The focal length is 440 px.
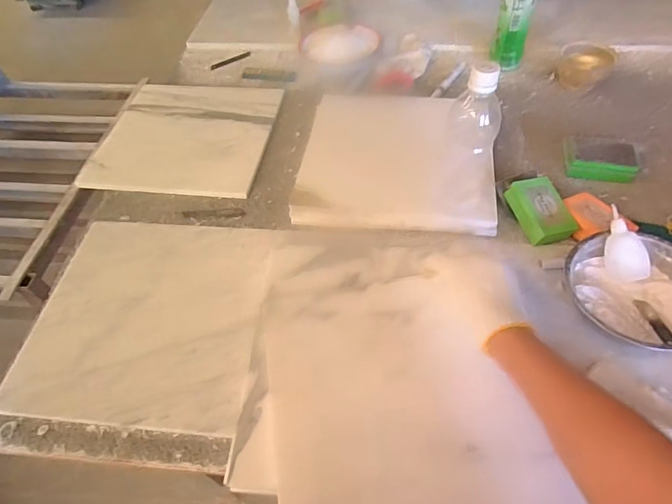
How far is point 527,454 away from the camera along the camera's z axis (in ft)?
1.286

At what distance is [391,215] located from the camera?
0.650 meters

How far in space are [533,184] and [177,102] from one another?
666 mm

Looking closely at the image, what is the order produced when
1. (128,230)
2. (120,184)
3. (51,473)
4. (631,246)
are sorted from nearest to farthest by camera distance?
(631,246)
(128,230)
(120,184)
(51,473)

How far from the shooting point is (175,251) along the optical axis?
63.3cm

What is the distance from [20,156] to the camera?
1755mm

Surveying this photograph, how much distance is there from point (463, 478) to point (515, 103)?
26.79 inches

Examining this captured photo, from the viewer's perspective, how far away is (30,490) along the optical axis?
3.760 feet

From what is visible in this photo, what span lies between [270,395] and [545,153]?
597 mm

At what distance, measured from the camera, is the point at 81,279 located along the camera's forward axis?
0.608m

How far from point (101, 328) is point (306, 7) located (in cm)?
84.8

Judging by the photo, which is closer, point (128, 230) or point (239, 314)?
point (239, 314)

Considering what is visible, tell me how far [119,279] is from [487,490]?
52.1 centimetres

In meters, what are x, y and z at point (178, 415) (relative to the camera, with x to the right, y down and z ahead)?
(-0.180, 0.187, 0.488)

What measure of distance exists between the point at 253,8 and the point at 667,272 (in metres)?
0.998

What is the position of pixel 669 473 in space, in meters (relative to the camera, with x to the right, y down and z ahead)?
(0.220, 0.146, 0.283)

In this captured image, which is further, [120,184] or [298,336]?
[120,184]

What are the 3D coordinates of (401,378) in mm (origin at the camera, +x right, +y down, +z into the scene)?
(69, 135, 459)

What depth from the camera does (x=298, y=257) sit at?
0.582 metres

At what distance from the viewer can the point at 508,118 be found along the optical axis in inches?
31.63

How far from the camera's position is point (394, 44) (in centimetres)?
95.6

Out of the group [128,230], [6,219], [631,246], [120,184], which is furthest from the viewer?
[6,219]
